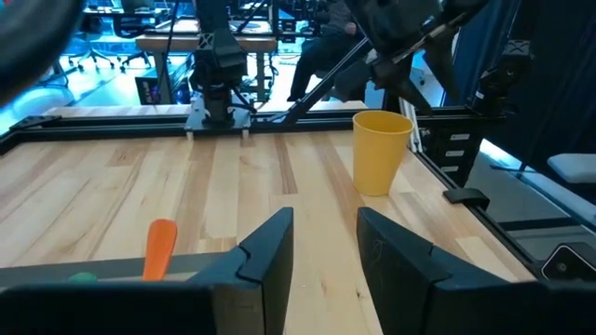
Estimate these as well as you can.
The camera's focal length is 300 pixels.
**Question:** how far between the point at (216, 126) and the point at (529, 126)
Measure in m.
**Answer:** 2.29 metres

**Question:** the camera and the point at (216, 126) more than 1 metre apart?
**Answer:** no

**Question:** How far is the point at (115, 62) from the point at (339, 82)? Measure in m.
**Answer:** 4.55 metres

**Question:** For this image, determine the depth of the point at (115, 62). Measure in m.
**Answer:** 3.94 metres

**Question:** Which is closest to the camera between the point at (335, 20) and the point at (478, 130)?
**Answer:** the point at (478, 130)

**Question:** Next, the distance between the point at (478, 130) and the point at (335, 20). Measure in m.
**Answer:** 1.49 metres

